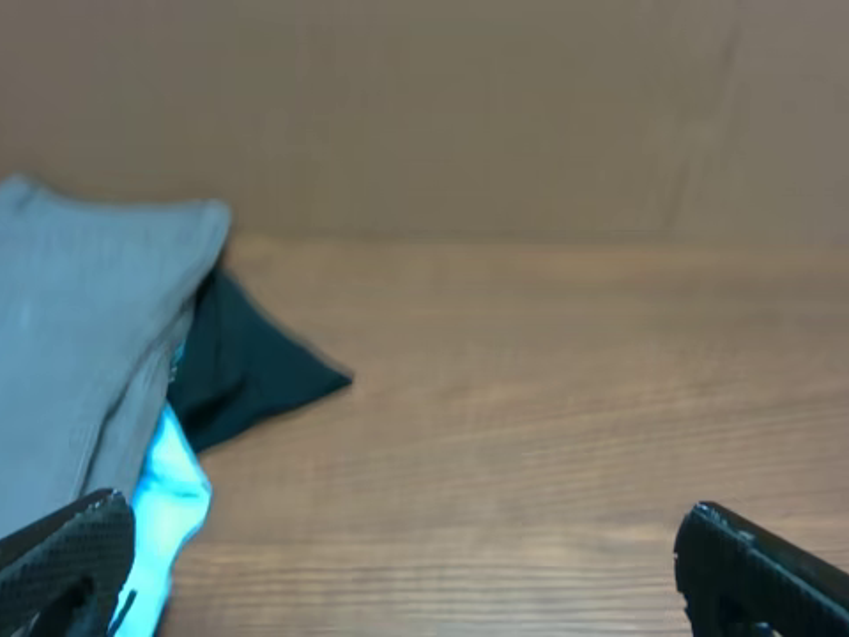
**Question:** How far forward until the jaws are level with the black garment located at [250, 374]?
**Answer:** 25.6 cm.

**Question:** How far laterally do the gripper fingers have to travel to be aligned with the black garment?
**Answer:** 10.7 cm left.

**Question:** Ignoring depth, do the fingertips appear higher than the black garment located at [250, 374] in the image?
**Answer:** No.

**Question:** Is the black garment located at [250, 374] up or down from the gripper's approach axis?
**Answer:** Down.

